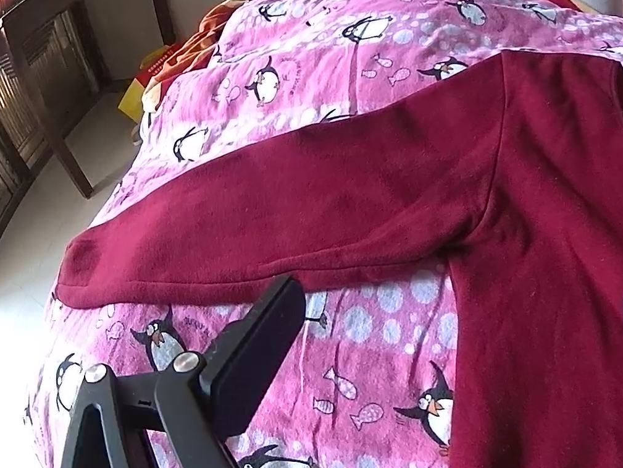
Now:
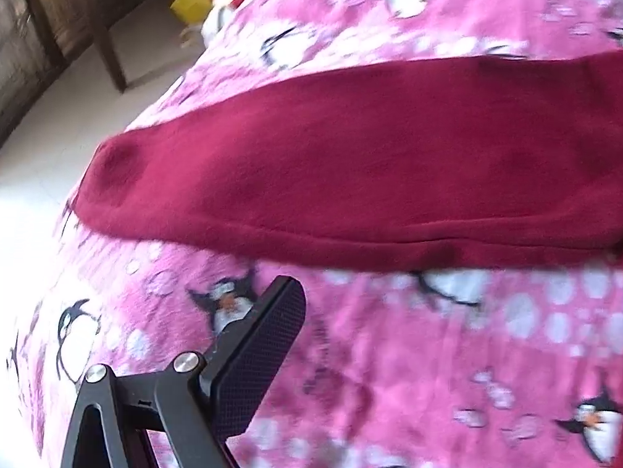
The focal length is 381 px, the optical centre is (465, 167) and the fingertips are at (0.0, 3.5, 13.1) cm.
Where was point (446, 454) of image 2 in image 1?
[309, 435]
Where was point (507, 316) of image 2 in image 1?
[346, 326]
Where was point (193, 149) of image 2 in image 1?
[130, 236]
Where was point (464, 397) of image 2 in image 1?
[319, 391]
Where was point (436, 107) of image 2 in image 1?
[278, 174]
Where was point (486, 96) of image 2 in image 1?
[312, 157]
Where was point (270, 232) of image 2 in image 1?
[177, 285]
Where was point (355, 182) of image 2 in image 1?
[226, 241]
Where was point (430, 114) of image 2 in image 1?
[274, 180]
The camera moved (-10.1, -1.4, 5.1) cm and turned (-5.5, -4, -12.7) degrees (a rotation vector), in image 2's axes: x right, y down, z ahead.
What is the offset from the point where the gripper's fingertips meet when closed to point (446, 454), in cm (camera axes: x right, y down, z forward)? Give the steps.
In image 1: (309, 435)
Lens distortion: too large to triangulate
Depth by eye: about 13.7 cm
Right of the camera: about -0.9 cm
Down from the camera: about 13.1 cm
Offset = (right, down, depth) - fingertips = (-0.9, 13.1, 13.7) - (0.0, 3.5, 13.1) = (-0.9, 9.6, 0.6) cm
Would the fingertips close on that exact spot? no
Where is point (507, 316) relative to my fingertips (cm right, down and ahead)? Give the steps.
In image 1: (346, 326)
Lens distortion: too large to triangulate
Depth by eye: about 18.4 cm
Right of the camera: about 2.2 cm
Down from the camera: about 7.7 cm
Offset = (right, down, depth) - fingertips = (2.2, 7.7, 18.4) - (0.0, 3.5, 13.1) = (2.2, 4.2, 5.3) cm
Would the fingertips close on that exact spot? no
